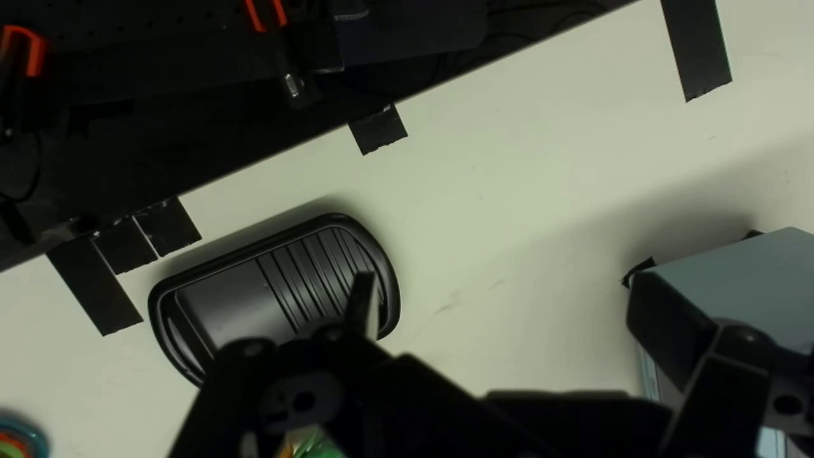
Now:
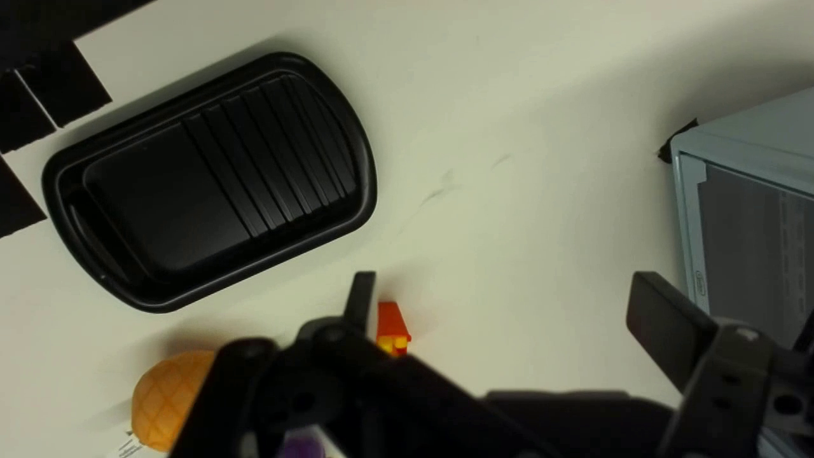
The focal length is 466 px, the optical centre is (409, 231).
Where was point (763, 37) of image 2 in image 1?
[703, 198]
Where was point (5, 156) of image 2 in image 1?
[117, 276]
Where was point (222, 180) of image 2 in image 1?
[281, 298]
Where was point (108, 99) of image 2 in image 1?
[199, 237]
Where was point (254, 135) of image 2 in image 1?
[308, 267]
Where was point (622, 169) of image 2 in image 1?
[594, 291]
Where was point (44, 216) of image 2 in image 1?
[142, 320]
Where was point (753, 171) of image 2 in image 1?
hidden
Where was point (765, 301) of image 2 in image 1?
hidden
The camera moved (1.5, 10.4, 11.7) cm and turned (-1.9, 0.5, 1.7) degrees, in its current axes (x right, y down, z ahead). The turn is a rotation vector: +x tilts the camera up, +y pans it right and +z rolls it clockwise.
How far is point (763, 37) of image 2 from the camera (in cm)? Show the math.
Match in image 1: (703, 198)
Lens distortion: small
Corrected for the turn = (703, 198) rotated by (1.9, -0.5, -1.7) degrees = (697, 174)
Shift in y = 174 - 37 = 137 px
Pixels from centre = 174 - 231 = -57 px
Depth = (focal length * move down - pixels from centre * move ahead) / shift = (466 * 10.4 - (-57) * 11.7) / 137 = (4846.4 - (-666.9)) / 137 = 5513.3 / 137 = 40.2 cm
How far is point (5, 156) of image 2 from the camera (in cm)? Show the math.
Match in image 1: (117, 276)
Lens distortion: small
Corrected for the turn = (117, 276) rotated by (1.9, -0.5, -1.7) degrees = (113, 269)
Shift in y = 269 - 156 = 113 px
Pixels from centre = 269 - 231 = 38 px
Depth = (focal length * move down - pixels from centre * move ahead) / shift = (466 * 10.4 - 38 * 11.7) / 113 = (4846.4 - 444.6) / 113 = 4401.8 / 113 = 39.0 cm
